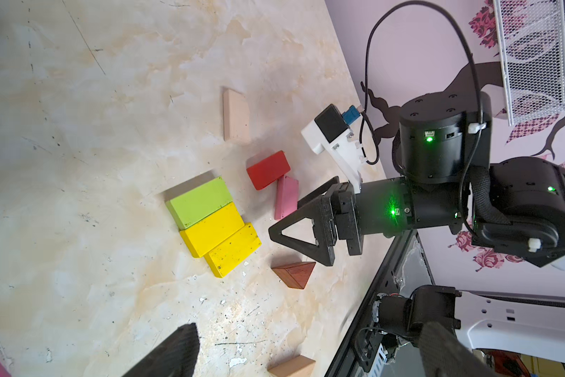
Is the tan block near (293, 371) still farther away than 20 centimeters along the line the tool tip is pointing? No
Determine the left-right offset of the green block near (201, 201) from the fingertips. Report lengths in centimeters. Left by 10.8 centimeters
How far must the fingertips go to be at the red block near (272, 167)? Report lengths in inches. 9.9 inches
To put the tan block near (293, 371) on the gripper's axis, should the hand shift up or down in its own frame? Down
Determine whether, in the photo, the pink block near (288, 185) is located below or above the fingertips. Above
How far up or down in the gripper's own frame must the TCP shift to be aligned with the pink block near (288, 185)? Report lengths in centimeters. Down by 4.3 centimeters
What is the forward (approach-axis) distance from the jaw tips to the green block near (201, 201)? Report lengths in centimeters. 15.6 centimeters
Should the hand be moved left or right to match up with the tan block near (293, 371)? Left
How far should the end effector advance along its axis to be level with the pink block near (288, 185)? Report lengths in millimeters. 253 millimeters
